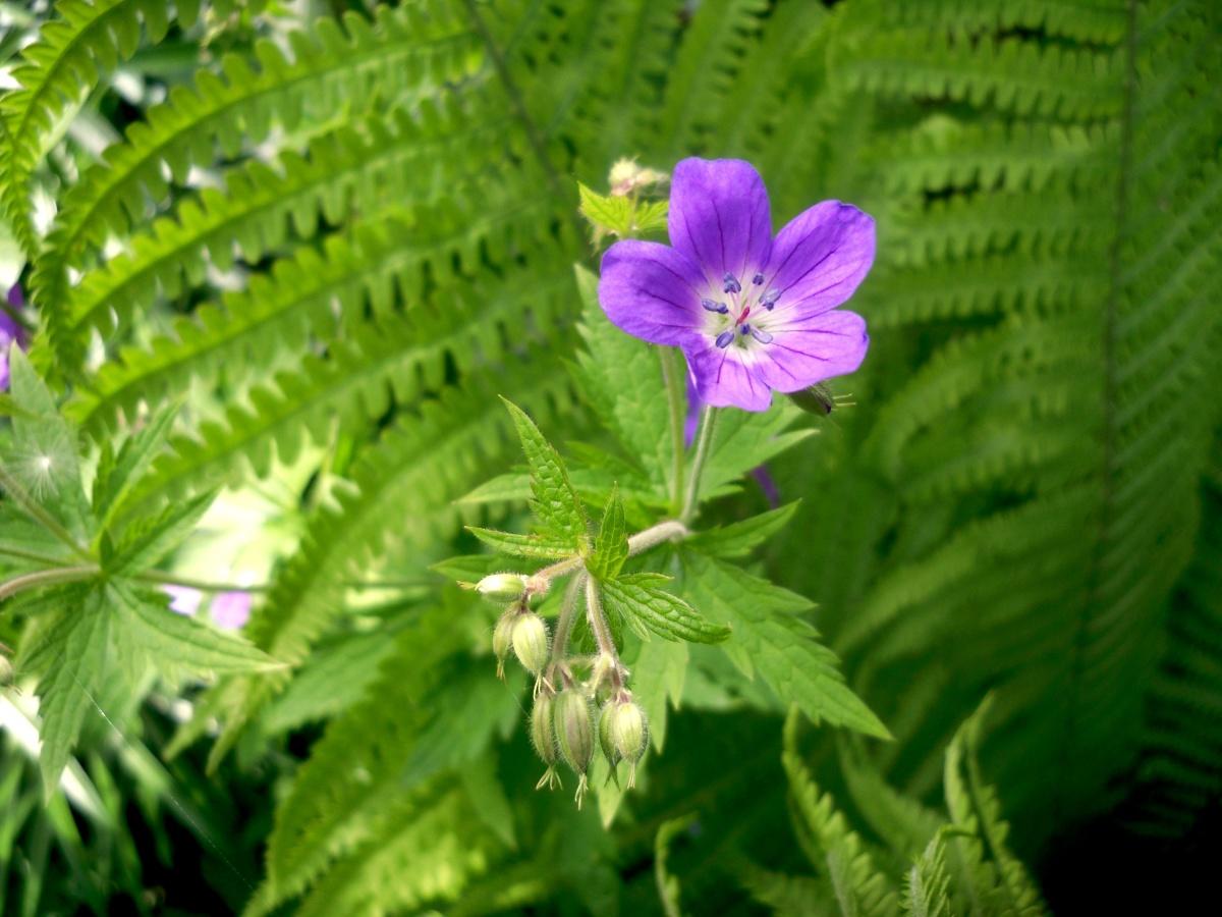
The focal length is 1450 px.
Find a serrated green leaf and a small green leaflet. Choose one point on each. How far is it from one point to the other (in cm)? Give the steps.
Serrated green leaf: at (624, 389), depth ≈ 19.8 cm
Small green leaflet: at (69, 680), depth ≈ 19.1 cm
Gap across the image ≈ 8.2 cm
Depth gap = 19.8 − 19.1 = 0.7 cm
Total distance = √(gap across the image² + depth gap²) = √(8.2² + 0.7²) = 8.2 cm
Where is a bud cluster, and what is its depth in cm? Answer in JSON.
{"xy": [567, 693], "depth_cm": 16.8}
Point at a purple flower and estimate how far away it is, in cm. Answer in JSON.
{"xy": [743, 286], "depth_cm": 19.1}
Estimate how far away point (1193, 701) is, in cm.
28.2
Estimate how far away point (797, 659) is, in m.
0.184
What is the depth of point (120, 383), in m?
0.215
